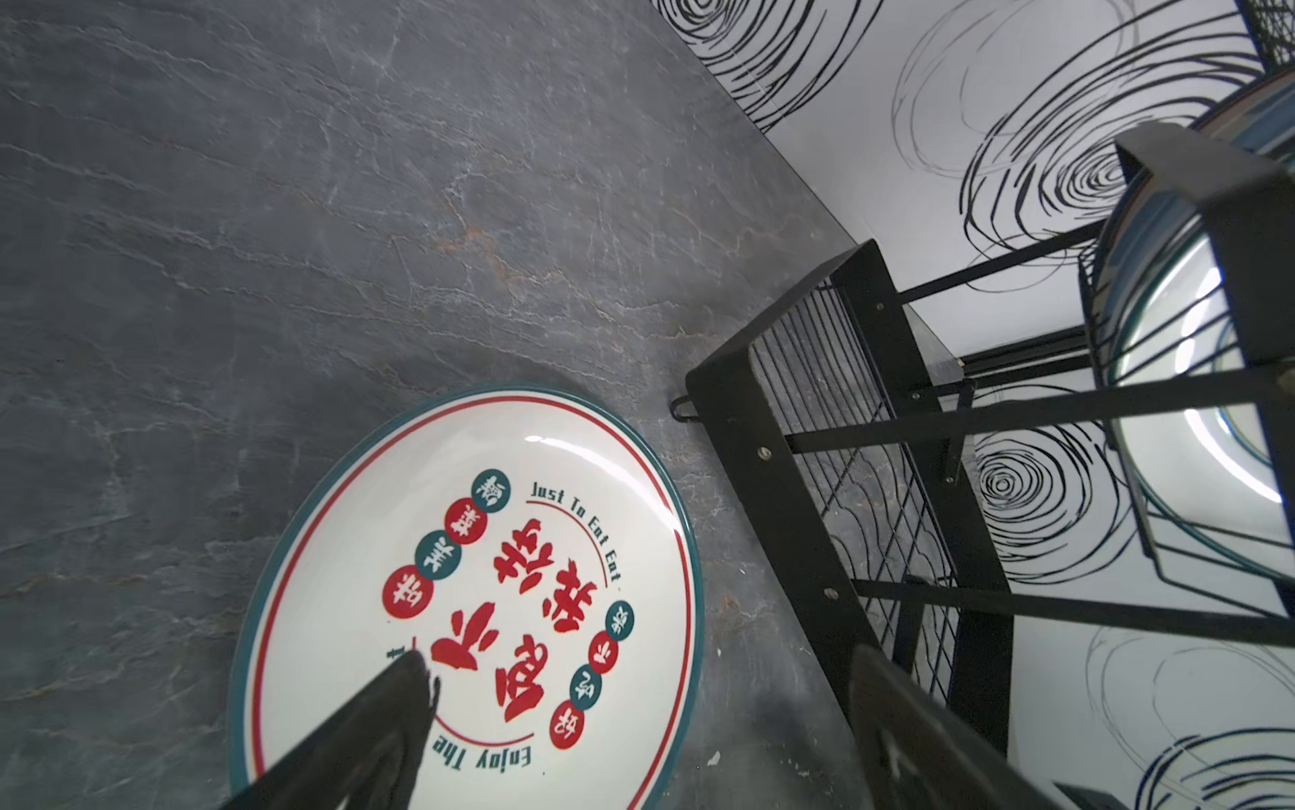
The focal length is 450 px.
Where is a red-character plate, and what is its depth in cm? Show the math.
Pixel: (492, 538)
Edge pixels: (257, 586), (702, 610)
Size in the image = √((702 - 257)² + (610 - 586)²) = 446 px
Actual size ≈ 20.2 cm
Depth = focal length × actual size / size in the image = 450 × 20.2 / 446 = 20.4 cm
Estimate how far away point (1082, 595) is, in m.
0.660
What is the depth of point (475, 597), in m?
0.195
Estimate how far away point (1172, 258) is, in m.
0.197
